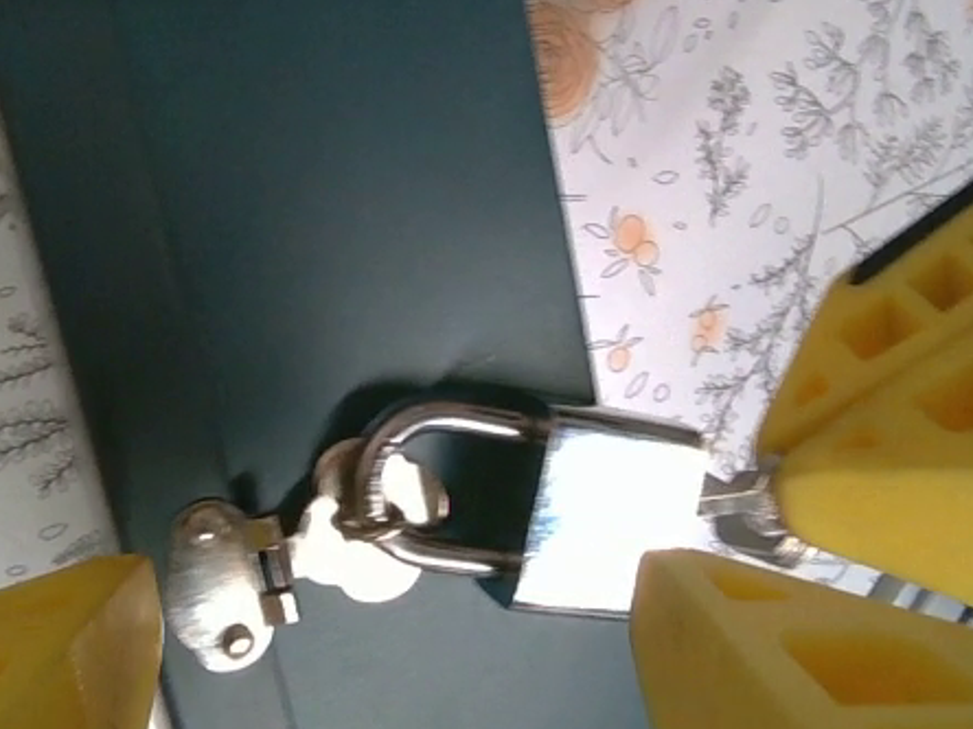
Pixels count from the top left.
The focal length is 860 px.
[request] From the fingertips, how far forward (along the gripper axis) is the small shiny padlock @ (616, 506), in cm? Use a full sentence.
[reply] To be level with the small shiny padlock @ (616, 506), the gripper must still advance 2.2 cm.
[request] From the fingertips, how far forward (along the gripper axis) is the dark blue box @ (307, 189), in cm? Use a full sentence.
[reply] To be level with the dark blue box @ (307, 189), the gripper must still advance 4.1 cm.
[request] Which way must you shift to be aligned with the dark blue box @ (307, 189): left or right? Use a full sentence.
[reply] In the photo, the dark blue box @ (307, 189) is found to the left of the gripper.
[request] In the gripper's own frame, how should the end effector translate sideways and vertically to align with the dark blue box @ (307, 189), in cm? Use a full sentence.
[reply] Aligning the claw with the dark blue box @ (307, 189) in the end effector's frame takes 1.2 cm left and 3.2 cm up.
